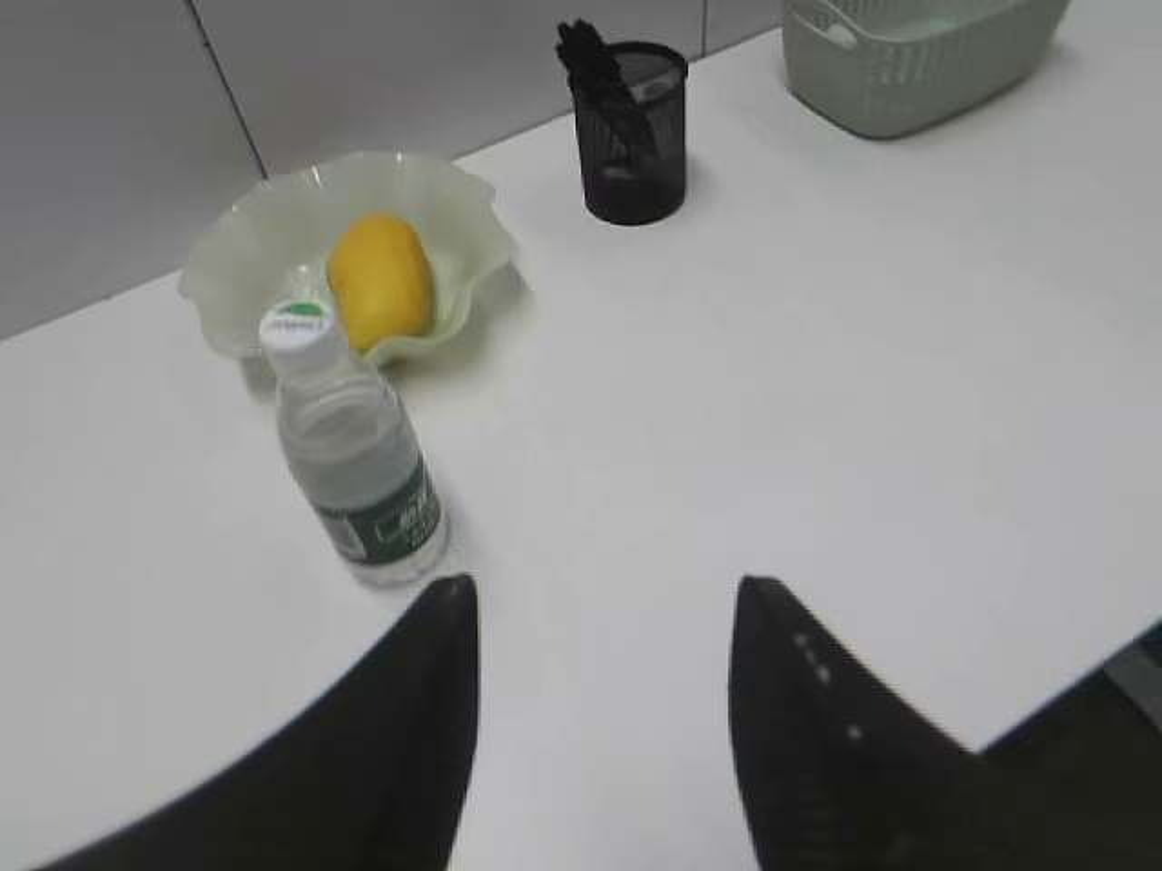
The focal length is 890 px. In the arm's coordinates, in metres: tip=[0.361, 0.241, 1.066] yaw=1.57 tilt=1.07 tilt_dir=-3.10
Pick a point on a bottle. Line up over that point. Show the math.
Bottle: at (354, 454)
Going straight down, the gripper lands: below the picture
Offset right in the picture ≈ -0.119 m
Offset up in the picture ≈ 0.187 m
Picture right, in the arm's axes = (cos(yaw), sin(yaw)) = (cos(1.57), sin(1.57)) = (0.001, 1.000)
Picture up, in the arm's axes = (-sin(yaw), cos(yaw)) = (-1.000, 0.001)
Move = offset right · picture right + offset up · picture up = -0.119 · (0.001, 1.000) + 0.187 · (-1.000, 0.001) = (-0.187, -0.119) m
New position = tip + move = (0.361, 0.241) + (-0.187, -0.119) = (0.174, 0.122) m
Distance to move = √((-0.187)² + (-0.119)²) = 0.222 m
Lined up to begin with (within 0.02 m)? 0.222 ≥ 0.02, so no
